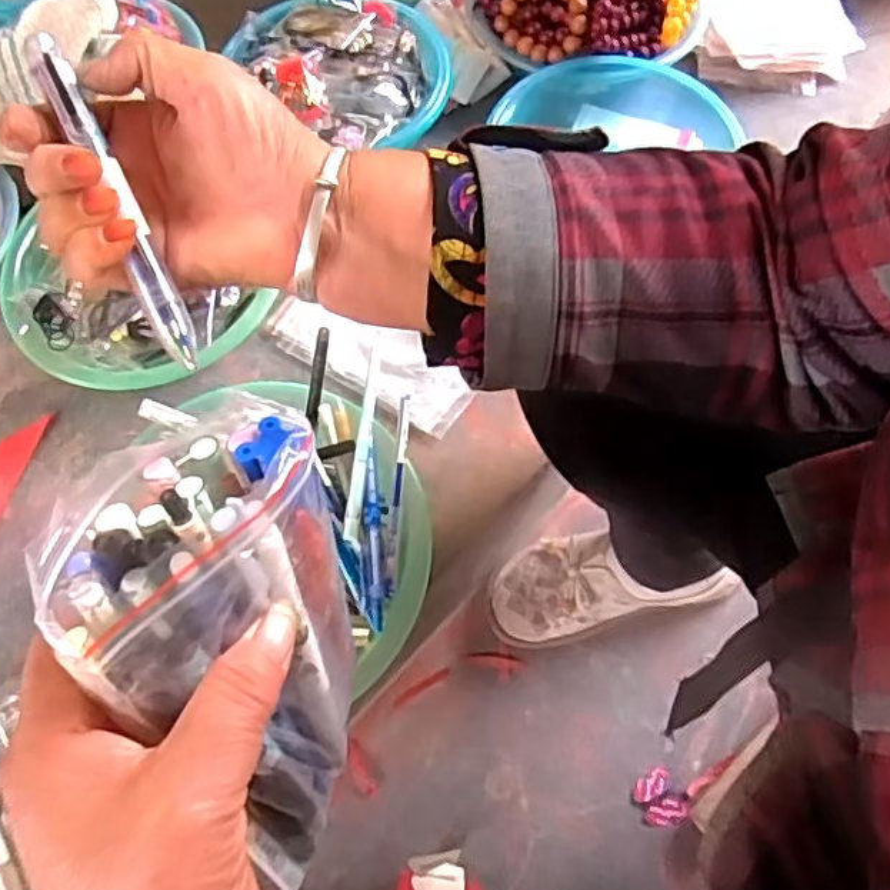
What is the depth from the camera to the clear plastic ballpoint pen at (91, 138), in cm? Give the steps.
Edge pixels: (38, 33), (192, 370)
Actual size across the line of sight ~ 14.1 cm
Size in pixels = sqrt((192 - 38)**2 + (370 - 33)**2) = 371 px
Focal length ~ 790 px
Distance from the camera = focal length * actual size / size in pixels = 790 * 14.1 / 371 = 30.0 cm
